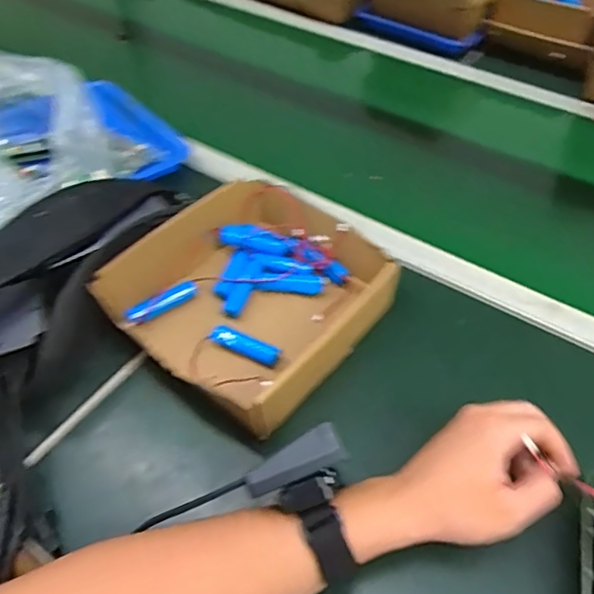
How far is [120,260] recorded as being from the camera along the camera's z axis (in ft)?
1.693

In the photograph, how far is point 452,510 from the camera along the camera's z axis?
361mm

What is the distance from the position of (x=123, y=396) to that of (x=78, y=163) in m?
0.307

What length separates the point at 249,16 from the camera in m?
1.089

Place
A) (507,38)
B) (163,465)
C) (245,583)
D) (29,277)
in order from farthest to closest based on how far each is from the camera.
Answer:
(507,38) → (29,277) → (163,465) → (245,583)

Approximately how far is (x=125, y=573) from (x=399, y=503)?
176mm

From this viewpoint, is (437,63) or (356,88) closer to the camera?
(437,63)

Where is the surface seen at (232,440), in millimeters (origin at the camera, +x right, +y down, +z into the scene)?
(-52, 120, 475)

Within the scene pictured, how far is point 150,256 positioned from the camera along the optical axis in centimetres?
54.2

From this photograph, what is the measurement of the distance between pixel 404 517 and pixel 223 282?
0.293 meters

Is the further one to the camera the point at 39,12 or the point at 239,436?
the point at 39,12

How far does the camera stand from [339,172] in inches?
42.70

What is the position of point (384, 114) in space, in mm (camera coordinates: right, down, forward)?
(162, -335, 930)

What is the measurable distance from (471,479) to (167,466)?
24.3 cm

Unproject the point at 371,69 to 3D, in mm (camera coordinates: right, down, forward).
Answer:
(158, -478, 1058)

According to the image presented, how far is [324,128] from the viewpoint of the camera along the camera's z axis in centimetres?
99.6

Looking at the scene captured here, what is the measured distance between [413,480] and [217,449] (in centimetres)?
17.2

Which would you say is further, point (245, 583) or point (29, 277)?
point (29, 277)

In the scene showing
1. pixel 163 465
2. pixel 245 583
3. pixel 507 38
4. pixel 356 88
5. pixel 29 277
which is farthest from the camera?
pixel 356 88

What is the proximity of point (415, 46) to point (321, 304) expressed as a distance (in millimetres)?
643

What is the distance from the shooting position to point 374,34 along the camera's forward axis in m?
0.962

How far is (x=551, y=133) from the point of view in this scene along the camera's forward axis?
0.883m

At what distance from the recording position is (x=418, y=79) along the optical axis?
3.236 feet
